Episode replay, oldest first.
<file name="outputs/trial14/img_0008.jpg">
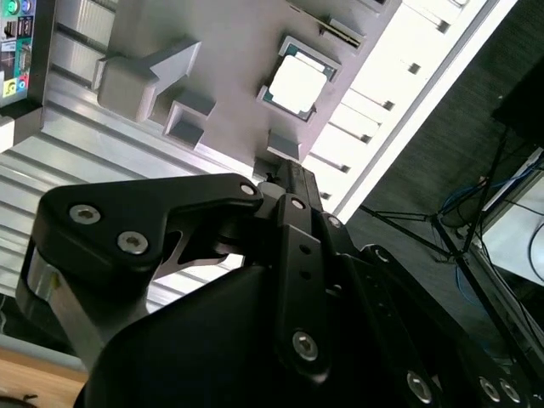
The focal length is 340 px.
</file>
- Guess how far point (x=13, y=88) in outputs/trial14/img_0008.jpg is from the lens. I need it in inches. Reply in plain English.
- I'd say 12 inches.
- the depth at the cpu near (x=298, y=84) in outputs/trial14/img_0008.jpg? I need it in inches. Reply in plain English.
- The depth is 12 inches.
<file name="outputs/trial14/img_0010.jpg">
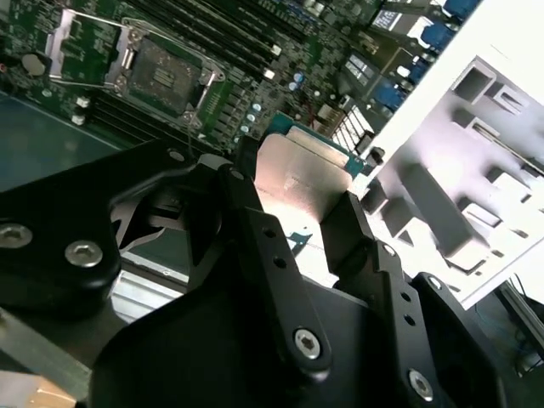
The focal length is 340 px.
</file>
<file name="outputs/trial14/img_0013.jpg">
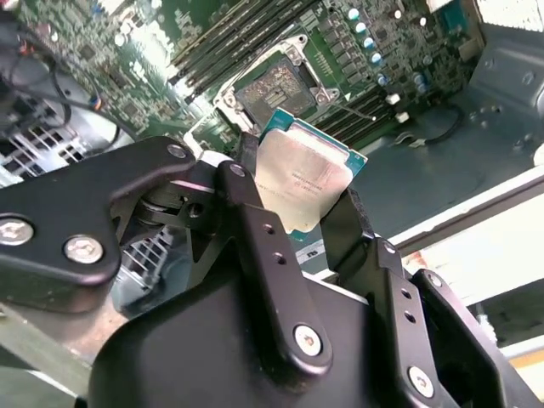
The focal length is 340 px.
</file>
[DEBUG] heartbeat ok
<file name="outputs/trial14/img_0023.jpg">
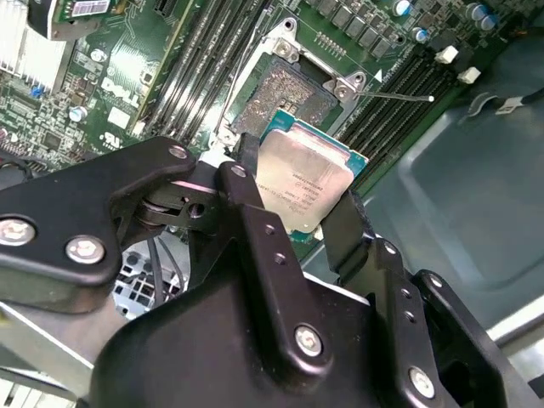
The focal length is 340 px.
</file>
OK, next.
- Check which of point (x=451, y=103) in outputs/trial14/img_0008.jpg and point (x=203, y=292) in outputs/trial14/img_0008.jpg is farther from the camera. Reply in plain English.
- Point (x=451, y=103) in outputs/trial14/img_0008.jpg, by depth.
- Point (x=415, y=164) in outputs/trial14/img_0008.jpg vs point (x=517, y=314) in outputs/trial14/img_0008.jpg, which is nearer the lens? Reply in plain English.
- It looks like point (x=517, y=314) in outputs/trial14/img_0008.jpg is nearer.
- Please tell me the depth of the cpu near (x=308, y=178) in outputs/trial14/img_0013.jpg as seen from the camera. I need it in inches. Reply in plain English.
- Looks like 6 inches.
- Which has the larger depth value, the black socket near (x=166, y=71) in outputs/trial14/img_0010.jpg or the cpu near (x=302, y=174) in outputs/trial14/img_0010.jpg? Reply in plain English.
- The black socket is further.
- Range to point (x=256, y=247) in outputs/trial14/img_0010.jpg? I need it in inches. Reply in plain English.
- It's roughly 3 inches from the lens.
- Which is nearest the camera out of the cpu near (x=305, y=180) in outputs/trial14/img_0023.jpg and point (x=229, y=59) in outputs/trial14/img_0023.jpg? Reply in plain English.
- The cpu near (x=305, y=180) in outputs/trial14/img_0023.jpg, by the look of it.
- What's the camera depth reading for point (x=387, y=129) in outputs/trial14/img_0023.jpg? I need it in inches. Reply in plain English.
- Approximately 9 inches.
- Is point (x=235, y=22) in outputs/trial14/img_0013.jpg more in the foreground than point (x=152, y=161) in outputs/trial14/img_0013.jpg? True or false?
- False
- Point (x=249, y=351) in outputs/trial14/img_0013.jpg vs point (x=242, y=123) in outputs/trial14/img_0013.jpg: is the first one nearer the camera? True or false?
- True
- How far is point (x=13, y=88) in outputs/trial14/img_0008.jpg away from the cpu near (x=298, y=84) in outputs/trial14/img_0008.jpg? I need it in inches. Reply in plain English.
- Looks like 10 inches.
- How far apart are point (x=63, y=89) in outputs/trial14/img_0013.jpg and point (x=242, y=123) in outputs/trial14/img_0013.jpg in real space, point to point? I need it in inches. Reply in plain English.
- It's about 7 inches.
